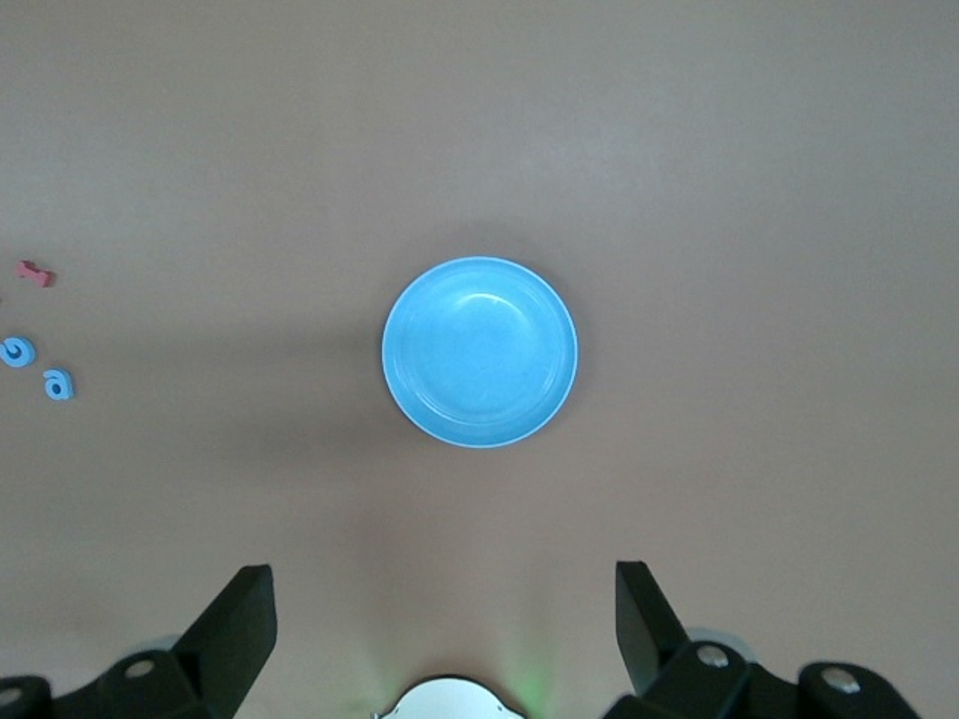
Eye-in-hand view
Prompt: from the fingertips, is the blue plate located at <481, 351> under 0.2 m away
Response: no

